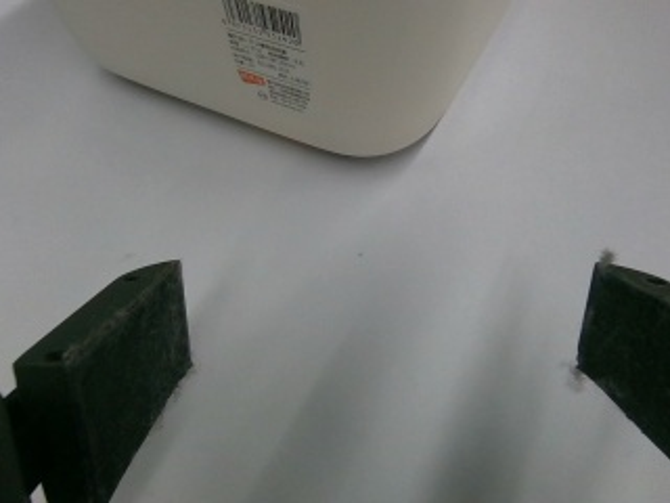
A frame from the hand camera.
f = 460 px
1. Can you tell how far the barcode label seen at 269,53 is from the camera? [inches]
5 inches
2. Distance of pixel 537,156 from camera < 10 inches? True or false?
true
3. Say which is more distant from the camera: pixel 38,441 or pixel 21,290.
pixel 21,290
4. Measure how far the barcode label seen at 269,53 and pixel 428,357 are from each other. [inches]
4 inches
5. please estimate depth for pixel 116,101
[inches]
8 inches
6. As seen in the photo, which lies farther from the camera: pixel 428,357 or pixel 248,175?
pixel 248,175
